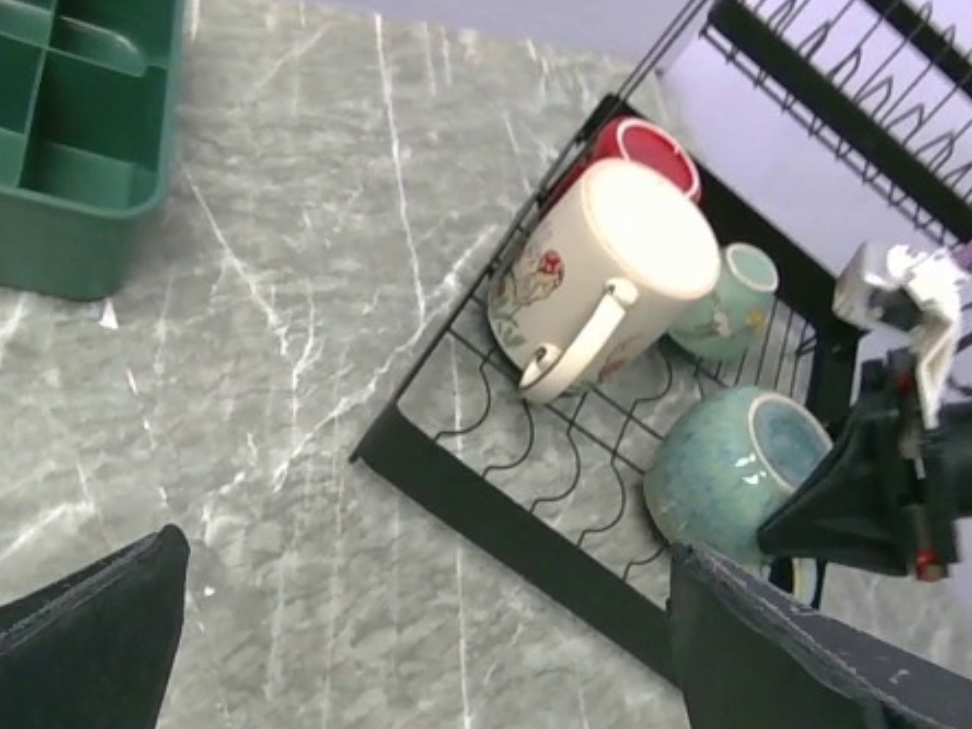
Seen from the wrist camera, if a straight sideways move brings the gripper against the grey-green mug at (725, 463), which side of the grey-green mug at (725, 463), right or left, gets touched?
Left.
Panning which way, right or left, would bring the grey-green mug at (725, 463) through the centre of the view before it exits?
Right.
